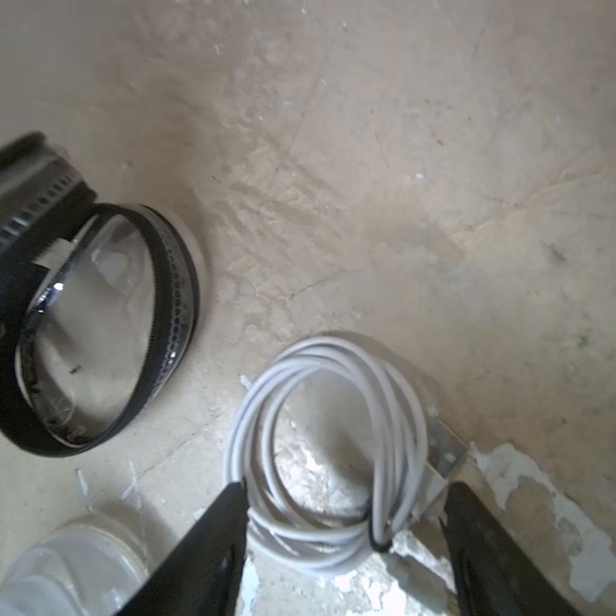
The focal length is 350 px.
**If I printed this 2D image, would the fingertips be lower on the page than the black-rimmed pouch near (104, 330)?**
Yes

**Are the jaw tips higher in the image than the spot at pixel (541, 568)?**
Yes

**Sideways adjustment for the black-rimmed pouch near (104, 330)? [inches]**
Left: 4.1 in

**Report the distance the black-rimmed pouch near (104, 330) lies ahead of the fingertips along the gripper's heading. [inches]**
2.6 in

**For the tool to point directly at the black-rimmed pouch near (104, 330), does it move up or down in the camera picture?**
Up

